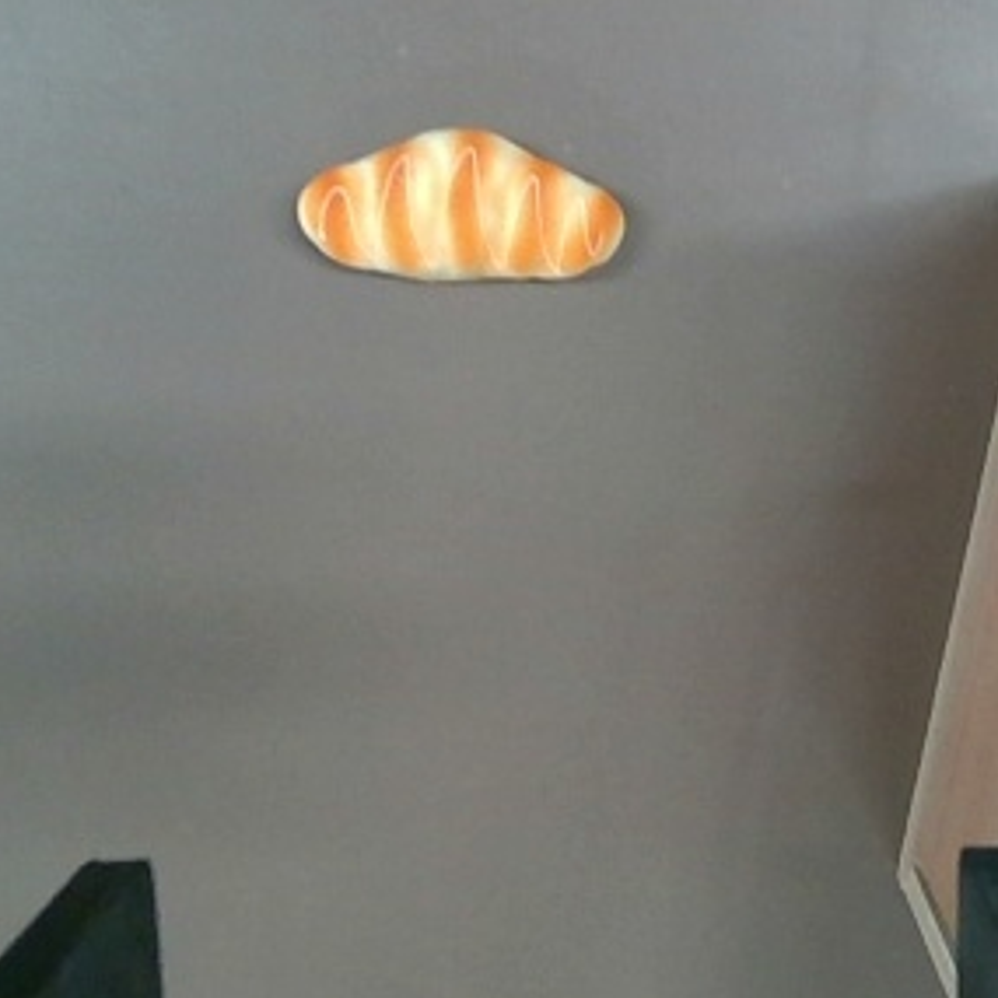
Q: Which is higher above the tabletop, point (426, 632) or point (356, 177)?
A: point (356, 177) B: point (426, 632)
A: A
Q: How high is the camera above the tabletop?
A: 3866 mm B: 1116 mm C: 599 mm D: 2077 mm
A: C
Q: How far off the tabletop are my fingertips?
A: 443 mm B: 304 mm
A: A
